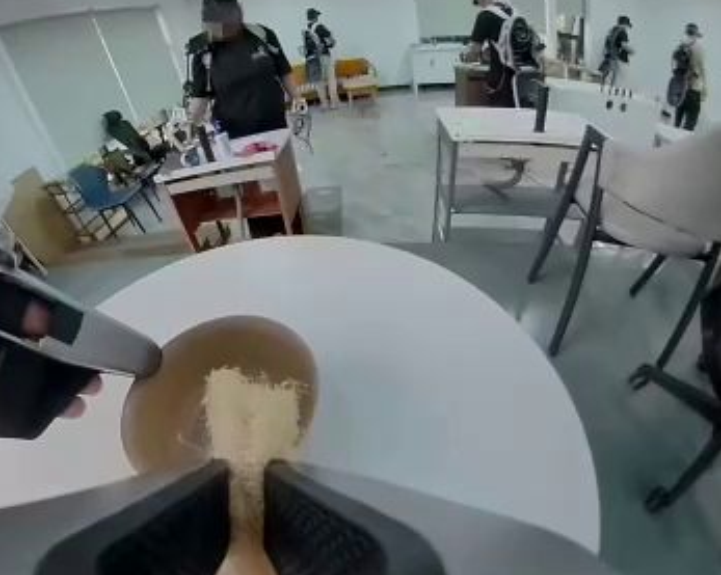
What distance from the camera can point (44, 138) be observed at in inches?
75.60

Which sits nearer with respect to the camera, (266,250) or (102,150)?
(266,250)

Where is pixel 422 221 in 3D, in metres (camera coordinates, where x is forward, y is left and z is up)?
(2.176, -0.423, 0.440)

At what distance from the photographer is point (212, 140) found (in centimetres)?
119.2

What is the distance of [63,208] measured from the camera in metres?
2.082

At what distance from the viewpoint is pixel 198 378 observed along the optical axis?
16.9 centimetres

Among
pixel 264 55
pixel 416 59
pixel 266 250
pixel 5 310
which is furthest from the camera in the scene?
pixel 416 59

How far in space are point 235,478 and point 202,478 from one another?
0.050 feet

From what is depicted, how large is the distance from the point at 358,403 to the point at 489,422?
8.2cm

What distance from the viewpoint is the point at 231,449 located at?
0.092 metres

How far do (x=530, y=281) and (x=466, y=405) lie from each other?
4.010ft

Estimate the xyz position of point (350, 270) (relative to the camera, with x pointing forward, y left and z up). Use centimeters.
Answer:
(30.5, 0.9, 1.6)

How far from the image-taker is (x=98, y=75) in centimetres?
259.3

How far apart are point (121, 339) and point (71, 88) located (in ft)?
14.100

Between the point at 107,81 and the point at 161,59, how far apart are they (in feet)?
5.059

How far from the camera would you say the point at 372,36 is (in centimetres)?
474.2

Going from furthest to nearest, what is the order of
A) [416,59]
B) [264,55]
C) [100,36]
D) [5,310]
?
[416,59], [100,36], [264,55], [5,310]

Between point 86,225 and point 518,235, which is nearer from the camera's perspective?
point 518,235

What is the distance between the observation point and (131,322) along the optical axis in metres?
0.271

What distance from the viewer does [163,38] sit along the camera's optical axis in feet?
12.615

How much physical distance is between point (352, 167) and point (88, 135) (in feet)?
10.070

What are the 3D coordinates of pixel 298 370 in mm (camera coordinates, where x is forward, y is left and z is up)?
(174, 34, -48)
